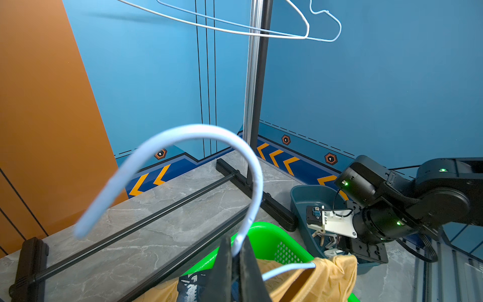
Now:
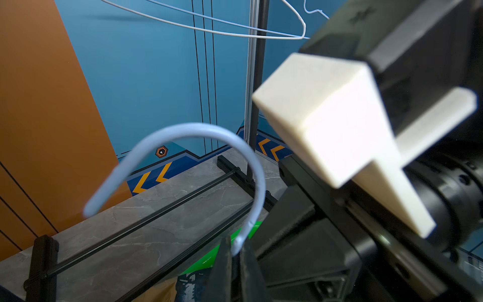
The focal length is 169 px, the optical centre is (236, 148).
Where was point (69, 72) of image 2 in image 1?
[70, 67]
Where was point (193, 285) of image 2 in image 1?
[195, 286]
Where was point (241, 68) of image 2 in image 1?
[241, 72]
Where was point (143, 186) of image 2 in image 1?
[139, 189]
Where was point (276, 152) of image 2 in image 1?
[275, 157]
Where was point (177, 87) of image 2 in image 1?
[179, 89]
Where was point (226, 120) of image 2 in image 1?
[225, 123]
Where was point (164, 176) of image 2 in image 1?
[162, 178]
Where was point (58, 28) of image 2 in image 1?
[63, 23]
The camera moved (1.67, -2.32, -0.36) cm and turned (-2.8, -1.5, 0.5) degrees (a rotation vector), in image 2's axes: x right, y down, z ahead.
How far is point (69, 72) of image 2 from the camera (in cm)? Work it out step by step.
Match in image 1: (70, 67)
Lens distortion: small, but non-square pixels can throw off triangulation
Depth ~ 39.3 cm
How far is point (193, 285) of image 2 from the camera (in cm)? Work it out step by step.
Match in image 1: (195, 286)
Lens distortion: small, but non-square pixels can throw off triangulation
Depth ~ 29.7 cm
